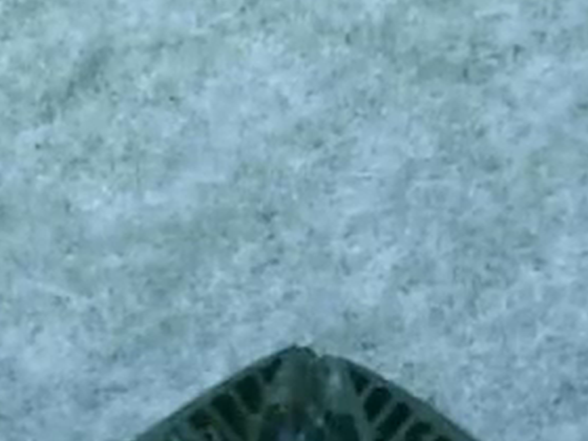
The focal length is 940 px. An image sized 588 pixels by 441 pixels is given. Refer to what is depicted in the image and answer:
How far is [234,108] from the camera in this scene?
163 mm

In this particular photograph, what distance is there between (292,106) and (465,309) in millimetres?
45

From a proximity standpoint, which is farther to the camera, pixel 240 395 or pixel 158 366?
pixel 158 366

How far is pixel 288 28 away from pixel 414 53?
0.023m

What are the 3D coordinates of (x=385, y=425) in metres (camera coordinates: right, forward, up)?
(0.010, 0.108, -0.023)

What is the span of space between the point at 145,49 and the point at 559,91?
7.3cm

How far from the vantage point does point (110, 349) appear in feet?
0.519

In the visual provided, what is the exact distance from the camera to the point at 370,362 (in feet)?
0.481

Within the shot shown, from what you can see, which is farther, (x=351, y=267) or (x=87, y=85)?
(x=87, y=85)

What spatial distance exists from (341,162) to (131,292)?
0.134ft

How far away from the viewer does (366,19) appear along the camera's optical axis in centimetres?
16.2

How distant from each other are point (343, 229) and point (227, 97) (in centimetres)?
3.2

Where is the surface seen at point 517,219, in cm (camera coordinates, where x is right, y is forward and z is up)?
(3.5, 14.7, 0.0)

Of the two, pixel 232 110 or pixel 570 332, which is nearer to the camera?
pixel 570 332

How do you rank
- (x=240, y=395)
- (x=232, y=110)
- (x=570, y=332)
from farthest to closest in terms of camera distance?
(x=232, y=110), (x=570, y=332), (x=240, y=395)

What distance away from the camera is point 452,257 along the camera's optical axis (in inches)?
5.83

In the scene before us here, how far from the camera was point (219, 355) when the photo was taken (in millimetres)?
153

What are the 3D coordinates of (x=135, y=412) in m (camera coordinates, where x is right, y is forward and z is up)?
(-0.025, 0.154, -0.031)

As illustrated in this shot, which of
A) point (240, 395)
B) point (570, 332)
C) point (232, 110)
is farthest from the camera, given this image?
point (232, 110)

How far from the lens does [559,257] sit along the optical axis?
0.144 metres

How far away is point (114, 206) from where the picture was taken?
164mm

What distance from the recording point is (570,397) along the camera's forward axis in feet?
0.456

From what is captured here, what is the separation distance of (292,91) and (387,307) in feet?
0.134
